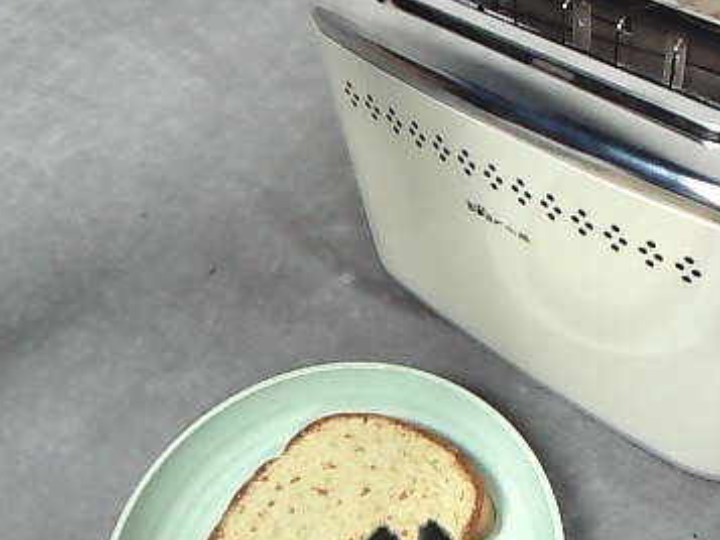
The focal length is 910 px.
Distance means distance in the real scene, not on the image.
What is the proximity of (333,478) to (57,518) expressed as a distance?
0.486 feet

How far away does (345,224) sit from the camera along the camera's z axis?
0.541 meters

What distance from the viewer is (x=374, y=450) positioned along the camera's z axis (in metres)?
0.405

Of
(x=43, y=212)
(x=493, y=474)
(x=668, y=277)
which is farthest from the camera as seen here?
(x=43, y=212)

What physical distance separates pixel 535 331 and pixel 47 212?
0.353 meters

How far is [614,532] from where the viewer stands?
0.386 meters

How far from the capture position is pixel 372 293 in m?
0.504

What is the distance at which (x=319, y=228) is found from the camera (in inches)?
21.36

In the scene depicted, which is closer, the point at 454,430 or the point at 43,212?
the point at 454,430

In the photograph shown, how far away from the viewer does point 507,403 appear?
1.448 ft

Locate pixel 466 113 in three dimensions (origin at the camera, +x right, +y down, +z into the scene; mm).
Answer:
(38, -56, 328)

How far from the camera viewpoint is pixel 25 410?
49.7 centimetres

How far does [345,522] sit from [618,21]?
231 mm

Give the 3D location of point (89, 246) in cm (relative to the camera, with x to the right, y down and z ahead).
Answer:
(-16.6, -1.4, 57.1)

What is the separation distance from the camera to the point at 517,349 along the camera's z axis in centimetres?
41.7

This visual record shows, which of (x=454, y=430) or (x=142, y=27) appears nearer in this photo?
(x=454, y=430)

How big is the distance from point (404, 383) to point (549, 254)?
0.388ft

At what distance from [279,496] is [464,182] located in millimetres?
161

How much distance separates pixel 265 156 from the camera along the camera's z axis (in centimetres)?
59.4

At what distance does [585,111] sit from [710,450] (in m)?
0.153

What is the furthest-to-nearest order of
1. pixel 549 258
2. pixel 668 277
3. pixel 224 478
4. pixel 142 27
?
pixel 142 27, pixel 224 478, pixel 549 258, pixel 668 277

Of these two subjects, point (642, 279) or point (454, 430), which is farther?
point (454, 430)

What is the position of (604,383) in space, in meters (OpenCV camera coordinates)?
(0.103, 0.048, 0.376)
